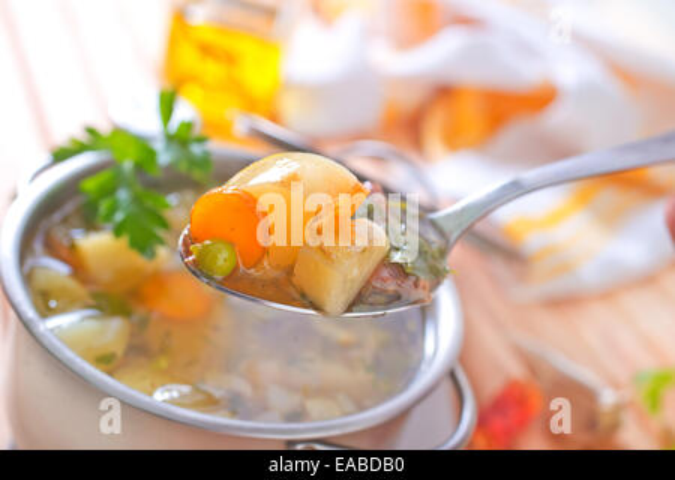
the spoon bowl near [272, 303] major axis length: 6.1 cm
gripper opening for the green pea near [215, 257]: 0.9 cm
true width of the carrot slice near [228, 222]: 2.0 cm
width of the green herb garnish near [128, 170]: 3.8 cm
